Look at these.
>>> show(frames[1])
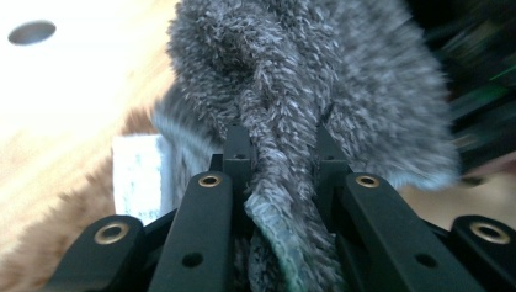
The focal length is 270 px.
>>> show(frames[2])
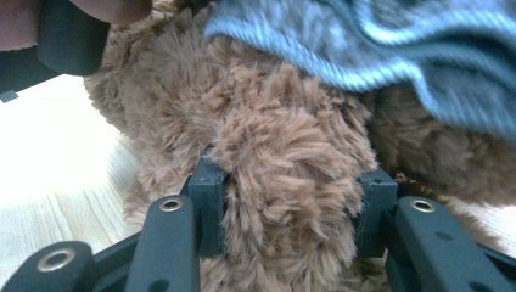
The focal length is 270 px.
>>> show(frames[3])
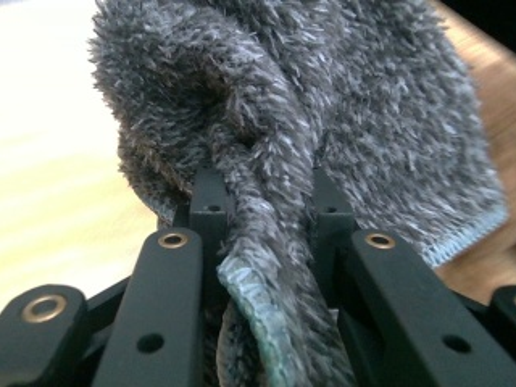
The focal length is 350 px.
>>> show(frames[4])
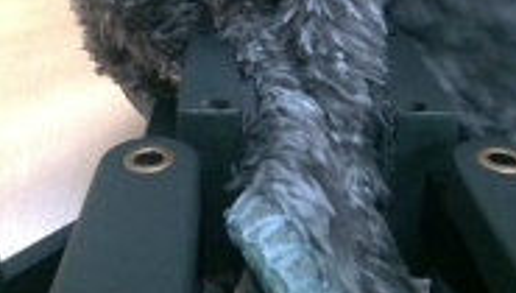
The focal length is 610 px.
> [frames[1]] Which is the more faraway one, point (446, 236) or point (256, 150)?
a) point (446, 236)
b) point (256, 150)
b)
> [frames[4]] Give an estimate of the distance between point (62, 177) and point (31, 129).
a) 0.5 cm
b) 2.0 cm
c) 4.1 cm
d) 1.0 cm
b)
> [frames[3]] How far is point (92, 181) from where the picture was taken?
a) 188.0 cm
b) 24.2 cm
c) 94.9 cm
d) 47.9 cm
b)
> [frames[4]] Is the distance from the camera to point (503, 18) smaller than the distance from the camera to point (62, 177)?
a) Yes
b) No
a)
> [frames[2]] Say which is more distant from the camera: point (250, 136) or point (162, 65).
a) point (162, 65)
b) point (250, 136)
a)
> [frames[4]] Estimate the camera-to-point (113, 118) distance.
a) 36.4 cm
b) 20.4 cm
b)
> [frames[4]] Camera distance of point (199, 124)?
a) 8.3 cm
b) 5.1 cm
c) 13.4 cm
a)
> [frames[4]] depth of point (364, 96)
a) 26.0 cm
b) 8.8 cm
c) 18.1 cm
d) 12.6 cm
b)
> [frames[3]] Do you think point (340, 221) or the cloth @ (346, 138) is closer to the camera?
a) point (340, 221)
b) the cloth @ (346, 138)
a)
